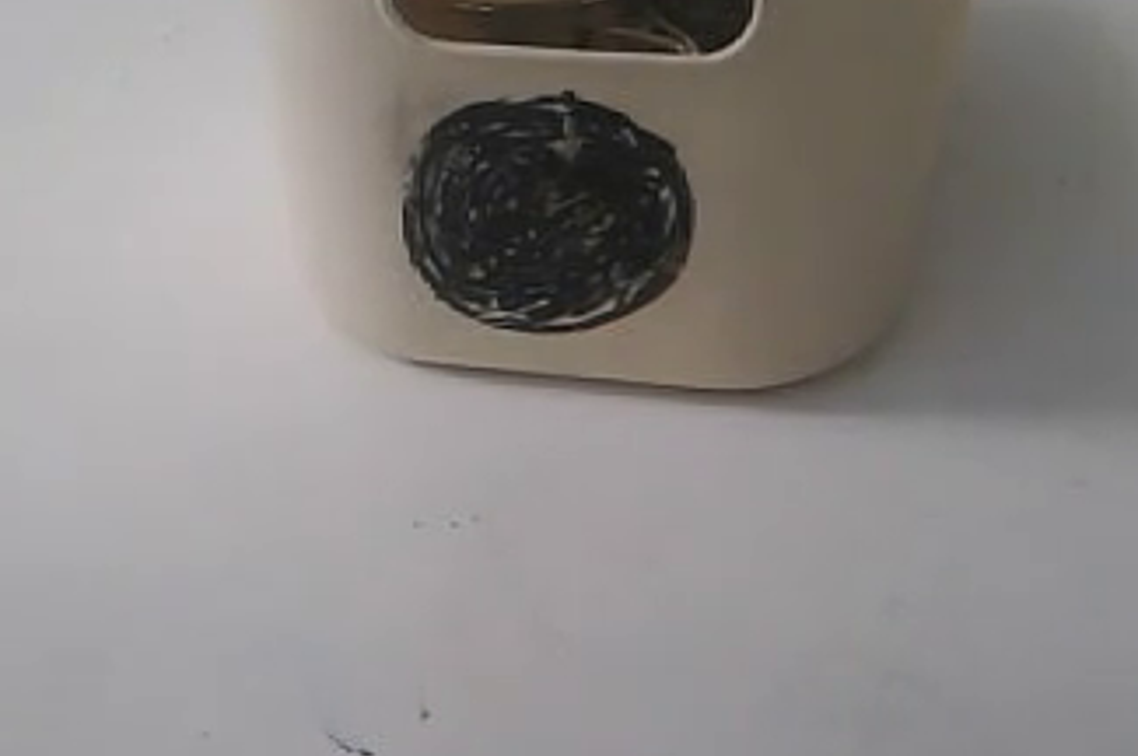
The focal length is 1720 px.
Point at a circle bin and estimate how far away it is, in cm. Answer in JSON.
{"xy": [688, 222], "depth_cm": 38.5}
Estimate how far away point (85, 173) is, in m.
0.529
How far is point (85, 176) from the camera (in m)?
0.527
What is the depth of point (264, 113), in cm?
55.6
